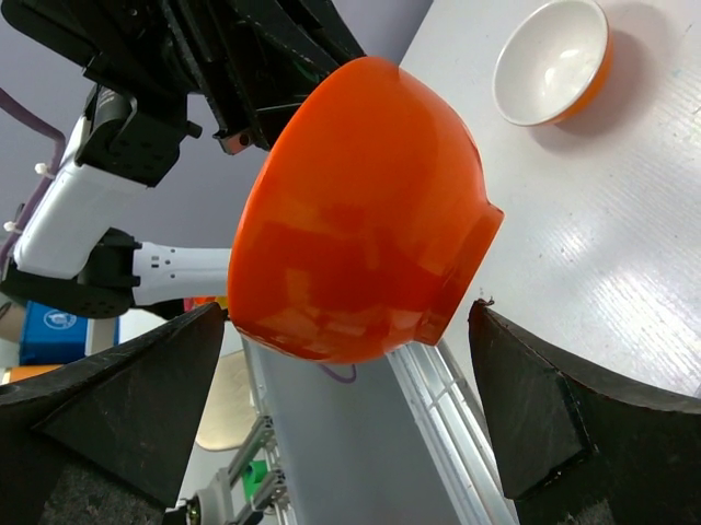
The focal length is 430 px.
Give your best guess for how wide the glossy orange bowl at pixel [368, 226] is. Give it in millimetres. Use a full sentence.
A grasp on the glossy orange bowl at pixel [368, 226] requires a jaw opening of about 67 mm.

